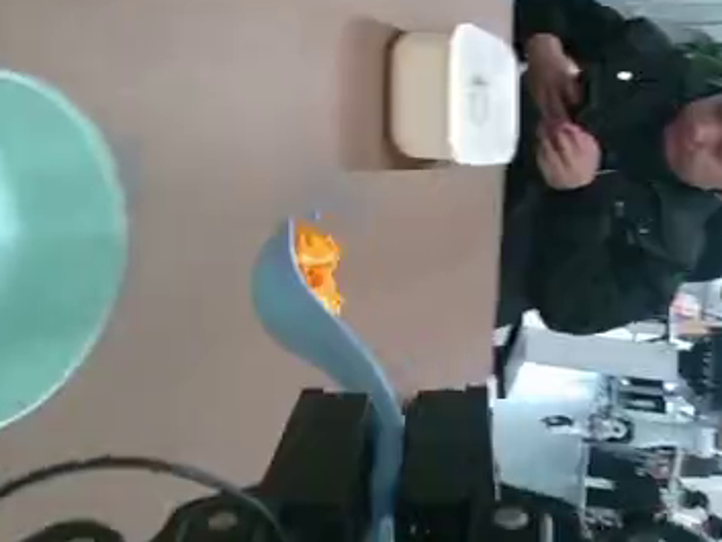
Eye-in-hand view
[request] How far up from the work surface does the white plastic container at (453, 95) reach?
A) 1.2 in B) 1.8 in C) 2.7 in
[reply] C) 2.7 in
